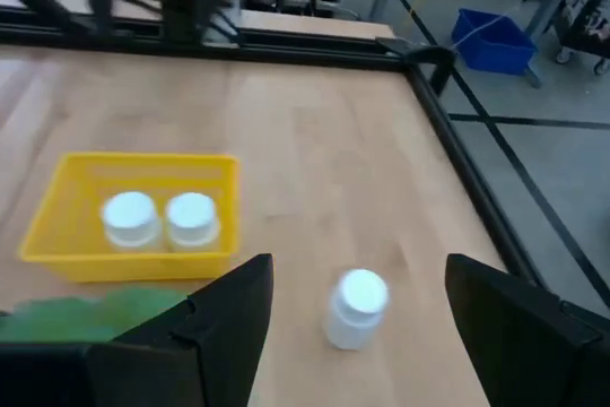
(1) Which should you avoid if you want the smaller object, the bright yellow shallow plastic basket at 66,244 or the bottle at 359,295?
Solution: The bright yellow shallow plastic basket.
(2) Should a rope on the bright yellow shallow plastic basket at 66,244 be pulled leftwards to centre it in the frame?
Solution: No.
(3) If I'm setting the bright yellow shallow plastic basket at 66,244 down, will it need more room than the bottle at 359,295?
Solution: Yes.
